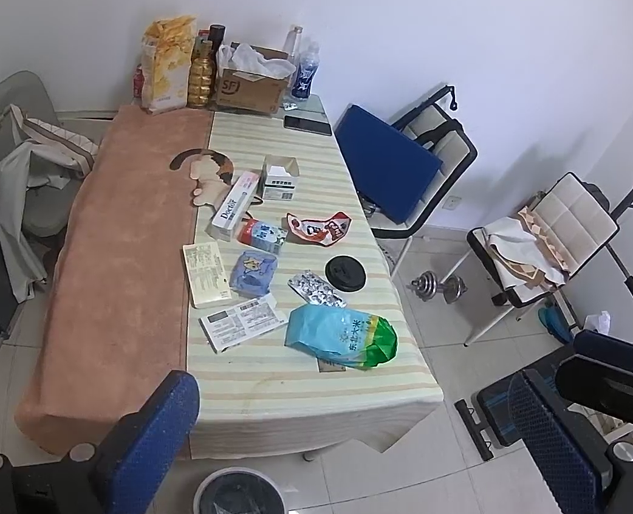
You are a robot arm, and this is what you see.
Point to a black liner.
<239, 510>
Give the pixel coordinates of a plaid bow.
No plaid bow in view, so I can't say.
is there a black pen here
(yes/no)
No.
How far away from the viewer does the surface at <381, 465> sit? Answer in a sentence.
The surface at <381, 465> sits about 125.4 centimeters away.
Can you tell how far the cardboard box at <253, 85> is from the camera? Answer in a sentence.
The cardboard box at <253, 85> sits about 105.2 centimeters away.
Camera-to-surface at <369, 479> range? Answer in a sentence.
It's 120.3 centimeters away.
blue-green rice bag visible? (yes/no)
Yes.
